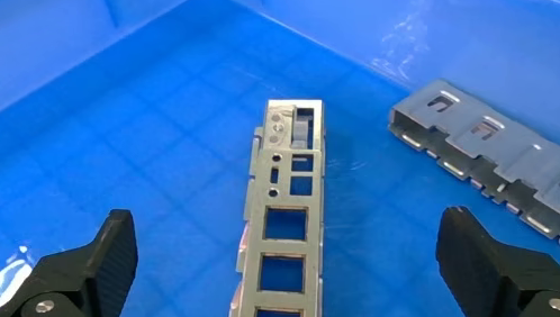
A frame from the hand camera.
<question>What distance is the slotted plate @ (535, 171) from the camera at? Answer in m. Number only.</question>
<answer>0.198</answer>
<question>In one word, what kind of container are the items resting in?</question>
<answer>Bin</answer>
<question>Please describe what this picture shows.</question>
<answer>The picture shows two metal parts with cut-outs lying on a blue surface, with two dark gripper fingers visible at the lower edges.</answer>
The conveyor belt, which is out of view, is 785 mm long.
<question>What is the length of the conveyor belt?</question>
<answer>The conveyor belt is 785 mm long.</answer>
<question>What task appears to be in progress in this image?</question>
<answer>A gripper appears to be positioned to pick up a metal part from a bin.</answer>
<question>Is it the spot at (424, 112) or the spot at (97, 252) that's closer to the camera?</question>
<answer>spot at (97, 252)</answer>
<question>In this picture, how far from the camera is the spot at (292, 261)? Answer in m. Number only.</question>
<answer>0.172</answer>
